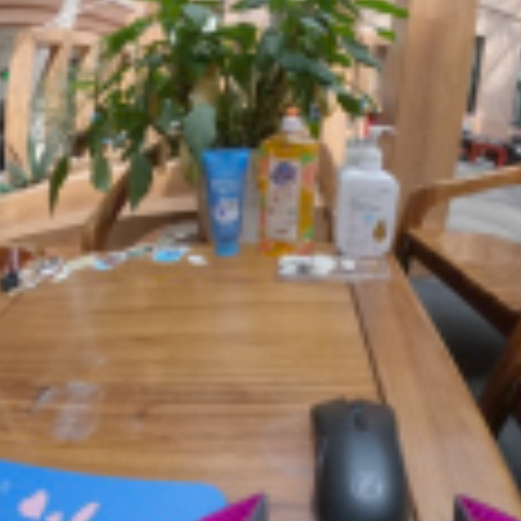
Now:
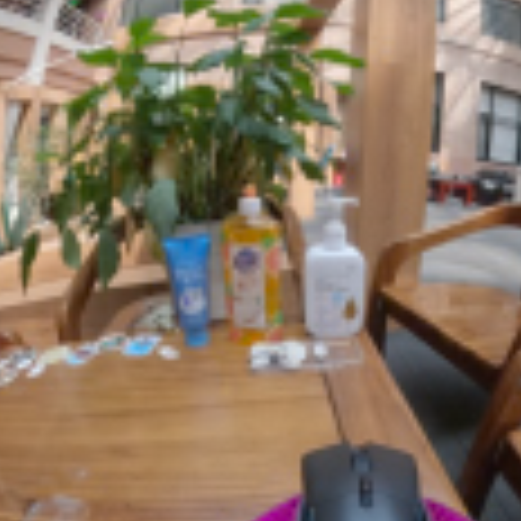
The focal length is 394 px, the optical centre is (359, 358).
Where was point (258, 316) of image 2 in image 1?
[289, 228]
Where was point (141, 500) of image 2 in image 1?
[159, 384]
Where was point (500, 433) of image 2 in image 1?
[515, 373]
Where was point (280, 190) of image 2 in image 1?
[316, 125]
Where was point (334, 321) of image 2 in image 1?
[364, 239]
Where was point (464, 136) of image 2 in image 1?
[501, 101]
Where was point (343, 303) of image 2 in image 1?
[374, 222]
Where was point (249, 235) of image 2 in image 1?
[288, 151]
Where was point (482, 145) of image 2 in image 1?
[518, 111]
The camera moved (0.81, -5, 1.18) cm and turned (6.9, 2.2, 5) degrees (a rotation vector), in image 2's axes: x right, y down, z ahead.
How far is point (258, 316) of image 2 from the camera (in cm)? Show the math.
Same point in image 1: (289, 228)
Lens distortion: too large to triangulate
Depth ≈ 53.6 cm
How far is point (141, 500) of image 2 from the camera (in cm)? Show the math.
Same point in image 1: (159, 384)
Lens distortion: too large to triangulate
Depth ≈ 29.5 cm
